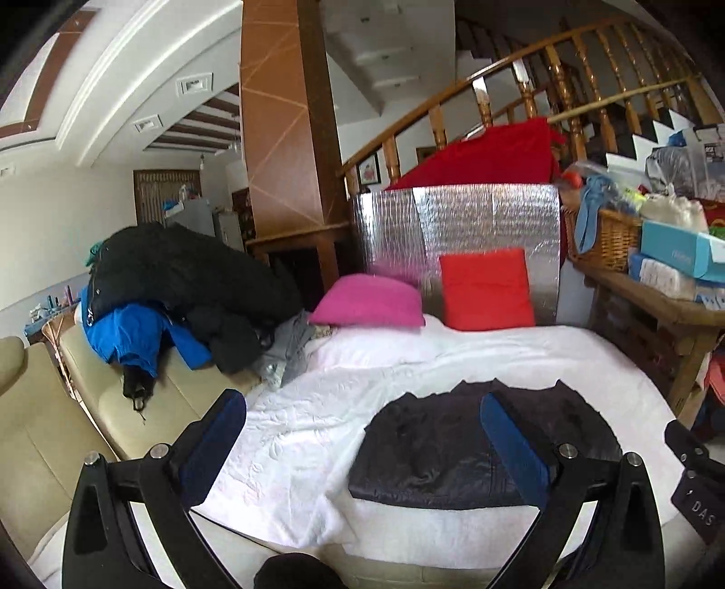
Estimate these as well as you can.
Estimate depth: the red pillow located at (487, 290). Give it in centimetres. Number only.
103.9

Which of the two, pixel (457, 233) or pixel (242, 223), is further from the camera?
pixel (242, 223)

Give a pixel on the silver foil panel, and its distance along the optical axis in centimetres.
(476, 217), 106.9 cm

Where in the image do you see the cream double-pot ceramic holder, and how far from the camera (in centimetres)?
no cream double-pot ceramic holder visible

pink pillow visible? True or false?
true

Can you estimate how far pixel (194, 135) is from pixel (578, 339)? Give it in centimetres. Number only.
450.4

